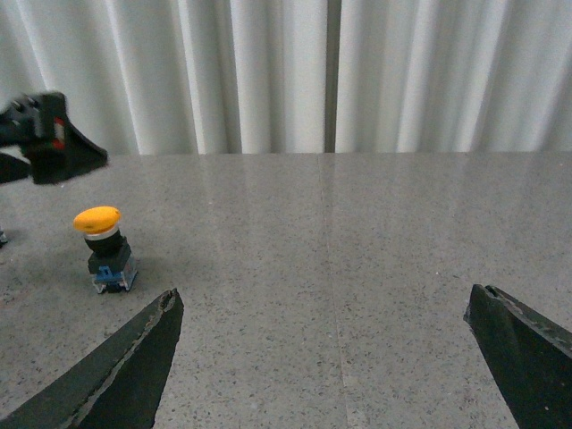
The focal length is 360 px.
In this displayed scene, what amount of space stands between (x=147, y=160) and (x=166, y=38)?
215mm

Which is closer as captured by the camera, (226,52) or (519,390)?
(519,390)

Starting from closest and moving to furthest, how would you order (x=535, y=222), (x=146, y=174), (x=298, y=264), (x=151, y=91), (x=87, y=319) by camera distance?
(x=87, y=319) < (x=298, y=264) < (x=535, y=222) < (x=146, y=174) < (x=151, y=91)

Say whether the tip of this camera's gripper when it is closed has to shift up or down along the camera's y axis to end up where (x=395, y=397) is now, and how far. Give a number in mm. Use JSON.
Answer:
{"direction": "down", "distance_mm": 101}

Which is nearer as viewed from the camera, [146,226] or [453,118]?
[146,226]

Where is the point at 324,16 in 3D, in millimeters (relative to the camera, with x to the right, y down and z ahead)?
(62, -324, 566)

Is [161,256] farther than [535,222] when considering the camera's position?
No

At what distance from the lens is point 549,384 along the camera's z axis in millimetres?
74

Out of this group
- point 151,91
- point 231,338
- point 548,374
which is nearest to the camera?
point 548,374

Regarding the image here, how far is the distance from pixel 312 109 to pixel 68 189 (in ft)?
1.390

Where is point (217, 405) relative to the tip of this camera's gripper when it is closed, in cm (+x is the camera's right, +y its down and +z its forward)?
(-5.5, 10.5, 14.2)

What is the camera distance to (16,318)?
1.030ft

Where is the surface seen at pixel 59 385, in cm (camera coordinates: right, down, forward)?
(-4.1, 3.0, 6.4)

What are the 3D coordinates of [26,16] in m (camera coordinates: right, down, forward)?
(-0.415, -0.323, 0.564)

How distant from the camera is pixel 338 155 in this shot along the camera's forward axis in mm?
639

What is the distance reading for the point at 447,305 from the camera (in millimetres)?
319

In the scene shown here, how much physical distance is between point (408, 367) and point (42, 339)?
296 millimetres

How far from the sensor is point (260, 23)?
0.588 meters

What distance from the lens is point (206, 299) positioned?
0.331 m

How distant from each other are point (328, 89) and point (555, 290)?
1.527 feet

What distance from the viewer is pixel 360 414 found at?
0.771 feet

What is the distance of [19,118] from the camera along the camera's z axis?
9.60 inches

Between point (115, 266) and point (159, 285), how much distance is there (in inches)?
1.82

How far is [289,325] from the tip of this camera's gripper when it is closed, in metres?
0.213

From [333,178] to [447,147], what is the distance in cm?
28.0

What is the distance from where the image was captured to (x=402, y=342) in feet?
0.933

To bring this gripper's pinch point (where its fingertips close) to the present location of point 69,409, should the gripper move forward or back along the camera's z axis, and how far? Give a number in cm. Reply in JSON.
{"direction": "back", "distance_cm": 4.1}
